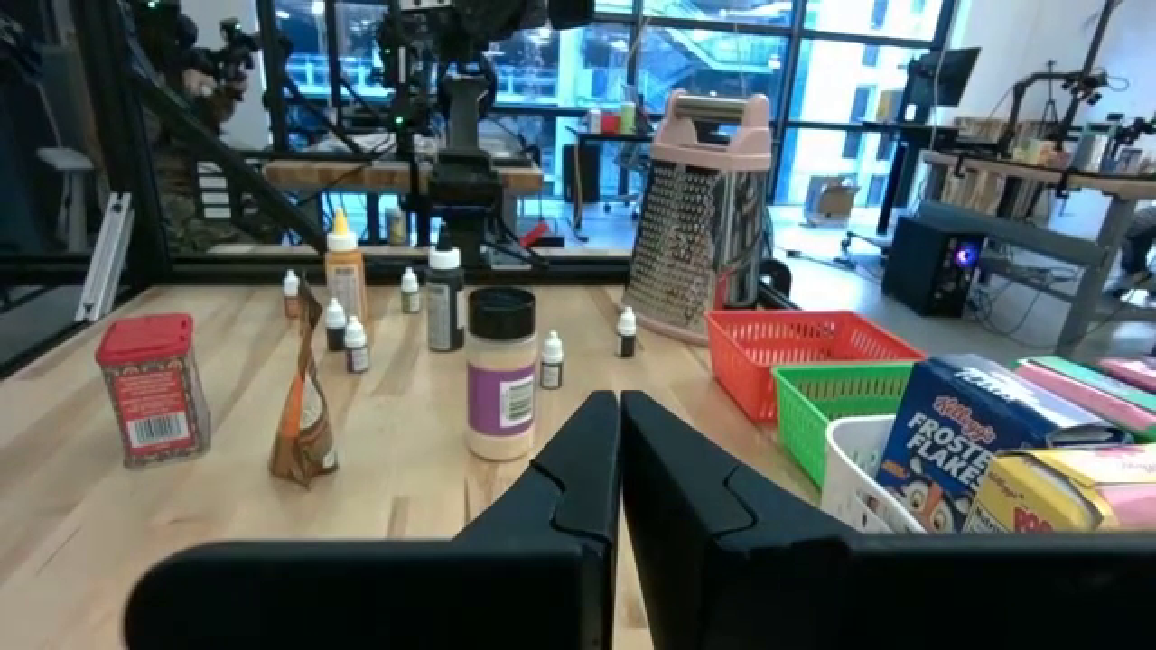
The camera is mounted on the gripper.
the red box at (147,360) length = 9 cm
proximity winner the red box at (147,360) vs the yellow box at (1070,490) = the yellow box
